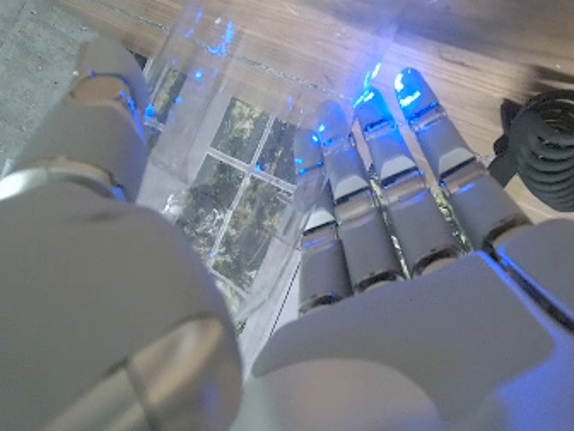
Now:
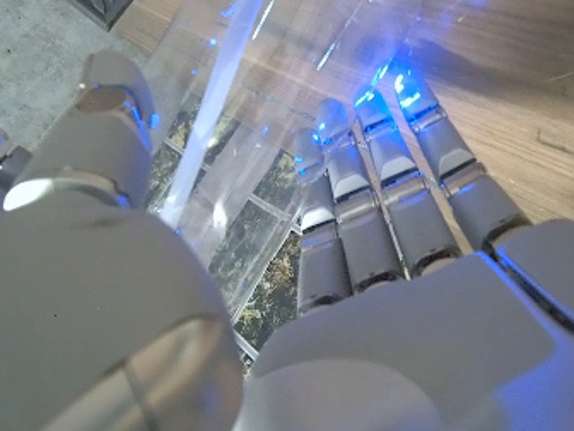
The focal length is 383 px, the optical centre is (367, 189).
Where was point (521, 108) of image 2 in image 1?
[421, 29]
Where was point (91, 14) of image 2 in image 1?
out of view
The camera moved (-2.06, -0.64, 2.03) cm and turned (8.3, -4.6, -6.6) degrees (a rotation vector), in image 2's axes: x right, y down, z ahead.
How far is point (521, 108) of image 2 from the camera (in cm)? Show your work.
Match in image 1: (421, 29)
Lens distortion: small, but non-square pixels can throw off triangulation
Depth by eye: about 16.8 cm
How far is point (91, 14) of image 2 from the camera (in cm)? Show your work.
Match in image 1: out of view, so can't triangulate
Depth by eye: about 36.0 cm
